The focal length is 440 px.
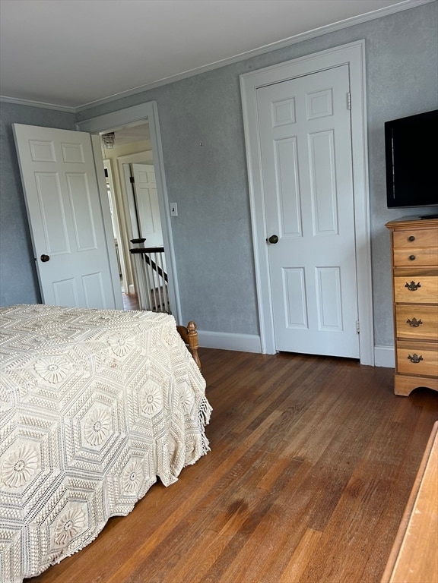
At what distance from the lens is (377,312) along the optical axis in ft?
10.3

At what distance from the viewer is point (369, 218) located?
3041 millimetres

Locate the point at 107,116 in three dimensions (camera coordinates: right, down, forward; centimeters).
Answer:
(-105, -166, 414)

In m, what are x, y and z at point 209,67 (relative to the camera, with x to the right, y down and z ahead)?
(-0.08, -1.79, 3.49)

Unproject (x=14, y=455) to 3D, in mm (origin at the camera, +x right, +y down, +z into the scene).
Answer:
(-675, 539, 1443)

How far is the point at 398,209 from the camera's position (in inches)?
116

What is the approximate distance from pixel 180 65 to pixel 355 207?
176 cm

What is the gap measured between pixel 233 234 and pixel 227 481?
7.09 ft

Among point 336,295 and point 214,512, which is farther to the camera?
point 336,295

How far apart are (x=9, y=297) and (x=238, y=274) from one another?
6.63ft

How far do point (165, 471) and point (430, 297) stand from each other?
1.70 meters

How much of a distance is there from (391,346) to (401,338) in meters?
0.56

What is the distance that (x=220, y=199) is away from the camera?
3693mm

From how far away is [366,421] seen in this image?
7.94 ft

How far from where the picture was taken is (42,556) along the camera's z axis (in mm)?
1533

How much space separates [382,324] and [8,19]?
300 cm

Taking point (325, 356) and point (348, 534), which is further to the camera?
point (325, 356)

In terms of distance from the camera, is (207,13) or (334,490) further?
(207,13)

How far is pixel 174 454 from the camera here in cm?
211

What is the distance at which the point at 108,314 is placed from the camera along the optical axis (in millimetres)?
2227

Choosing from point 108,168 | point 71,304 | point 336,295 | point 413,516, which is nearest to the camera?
point 413,516

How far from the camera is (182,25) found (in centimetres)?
272

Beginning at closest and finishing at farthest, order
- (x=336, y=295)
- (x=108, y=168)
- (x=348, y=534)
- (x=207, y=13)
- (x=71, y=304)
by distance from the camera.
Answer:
(x=348, y=534) → (x=207, y=13) → (x=336, y=295) → (x=71, y=304) → (x=108, y=168)
